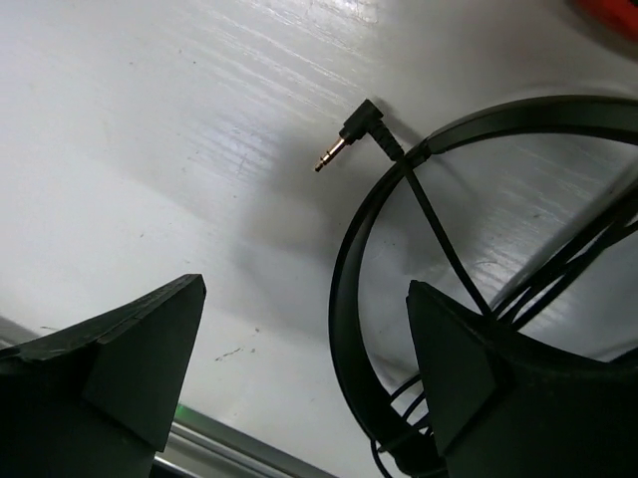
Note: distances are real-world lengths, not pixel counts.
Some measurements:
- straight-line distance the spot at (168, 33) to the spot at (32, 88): 6.9 cm
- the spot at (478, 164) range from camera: 13.2 cm
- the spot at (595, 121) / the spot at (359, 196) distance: 7.7 cm
